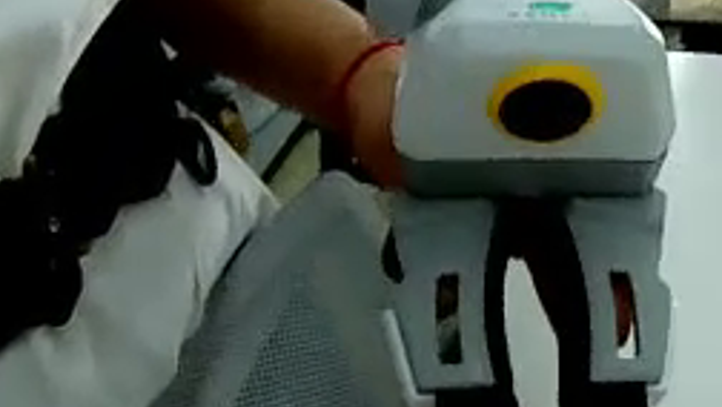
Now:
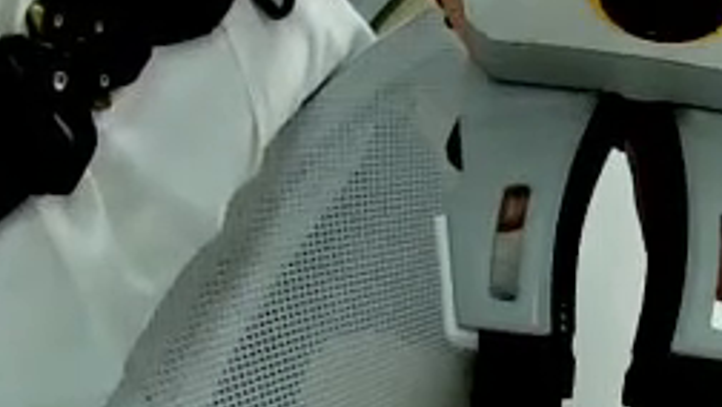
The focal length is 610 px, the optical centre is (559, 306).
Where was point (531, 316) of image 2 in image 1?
[476, 373]
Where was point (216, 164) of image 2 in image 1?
[171, 312]
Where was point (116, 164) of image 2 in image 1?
[94, 306]
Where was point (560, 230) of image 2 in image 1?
[486, 305]
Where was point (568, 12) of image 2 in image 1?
[476, 129]
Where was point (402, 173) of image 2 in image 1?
[319, 321]
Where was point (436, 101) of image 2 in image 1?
[339, 255]
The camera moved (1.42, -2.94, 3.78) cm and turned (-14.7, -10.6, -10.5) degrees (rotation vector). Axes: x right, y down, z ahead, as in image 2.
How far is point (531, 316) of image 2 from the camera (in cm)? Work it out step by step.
In image 1: (476, 373)
Lens distortion: small
Corrected for the turn = (476, 373) rotated by (14.7, 10.6, 10.5) degrees = (593, 210)
Shift in y = 210 − 316 = -106 px
Pixels from centre = 210 − 306 = -96 px
Depth = (focal length × move down − pixels from centre × move ahead) / shift = (610 × (-2.94) − (-96) × 3.78) / (-106) = (-1793.4 − (-362.88)) / (-106) = -1430.52 / (-106) = 13.5 cm
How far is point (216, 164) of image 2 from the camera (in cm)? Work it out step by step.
In image 1: (171, 312)
Lens distortion: too large to triangulate
Estimated depth ≈ 19.7 cm
